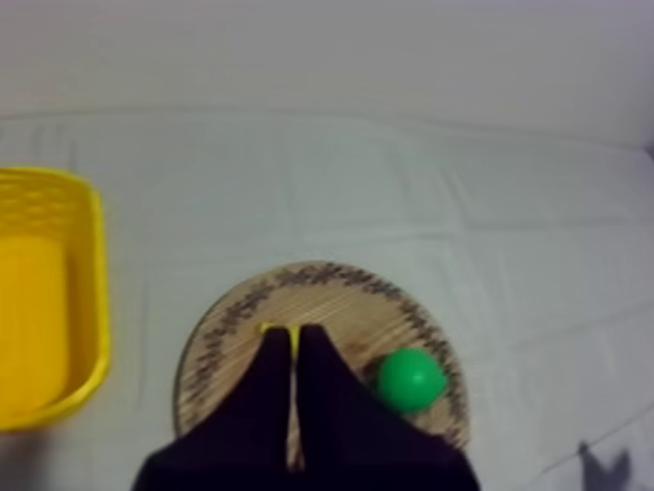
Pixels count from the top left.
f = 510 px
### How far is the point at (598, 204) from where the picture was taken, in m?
0.928 m

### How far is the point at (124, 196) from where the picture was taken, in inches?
22.3 in

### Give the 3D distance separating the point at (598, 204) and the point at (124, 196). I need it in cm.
87.7 cm

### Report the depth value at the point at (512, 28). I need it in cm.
65.5 cm

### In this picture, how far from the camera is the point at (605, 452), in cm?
60.3 cm

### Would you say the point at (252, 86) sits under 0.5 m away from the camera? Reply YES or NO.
NO

